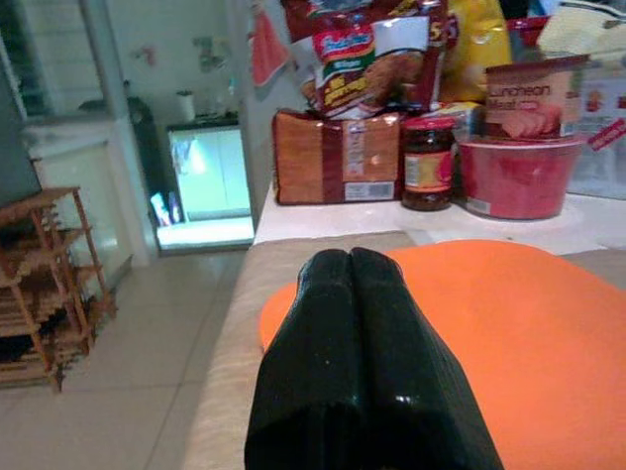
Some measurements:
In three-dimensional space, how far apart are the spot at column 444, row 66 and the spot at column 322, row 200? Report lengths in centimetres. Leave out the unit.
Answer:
24.0
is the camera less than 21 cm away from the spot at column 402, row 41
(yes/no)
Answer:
No
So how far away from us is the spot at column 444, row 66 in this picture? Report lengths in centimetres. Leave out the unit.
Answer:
53.3
